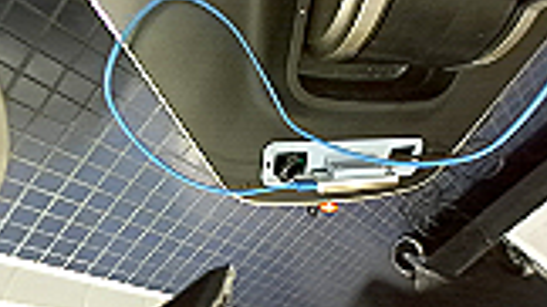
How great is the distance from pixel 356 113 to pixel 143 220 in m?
0.57

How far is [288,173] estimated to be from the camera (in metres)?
0.35

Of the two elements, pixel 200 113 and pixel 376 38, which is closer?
pixel 376 38

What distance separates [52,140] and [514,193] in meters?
1.24

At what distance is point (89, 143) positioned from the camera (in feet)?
1.92

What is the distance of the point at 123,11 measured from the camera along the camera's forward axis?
246mm

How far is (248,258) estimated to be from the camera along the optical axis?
2.920 ft

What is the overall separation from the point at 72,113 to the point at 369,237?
0.94m

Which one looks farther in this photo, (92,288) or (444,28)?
(92,288)

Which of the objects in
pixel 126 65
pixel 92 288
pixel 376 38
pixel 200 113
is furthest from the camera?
pixel 92 288

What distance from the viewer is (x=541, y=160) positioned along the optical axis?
1171 mm

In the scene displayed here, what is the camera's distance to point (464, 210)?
45.47 inches

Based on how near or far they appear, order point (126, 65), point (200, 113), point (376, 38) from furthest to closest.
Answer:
point (126, 65), point (200, 113), point (376, 38)

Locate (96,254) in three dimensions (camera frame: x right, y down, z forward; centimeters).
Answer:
(-42.2, 24.2, 70.9)

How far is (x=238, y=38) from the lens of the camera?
28.2cm

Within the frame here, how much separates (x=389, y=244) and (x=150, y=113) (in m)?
0.94

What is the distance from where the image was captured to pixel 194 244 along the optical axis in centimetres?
79.2

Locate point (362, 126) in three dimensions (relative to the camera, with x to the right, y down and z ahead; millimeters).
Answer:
(107, -32, 364)

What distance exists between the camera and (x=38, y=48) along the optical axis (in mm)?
494

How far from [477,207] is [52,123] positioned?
1.39 m

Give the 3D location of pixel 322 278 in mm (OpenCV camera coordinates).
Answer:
(176, 450, 1073)

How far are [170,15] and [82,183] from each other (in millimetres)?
504
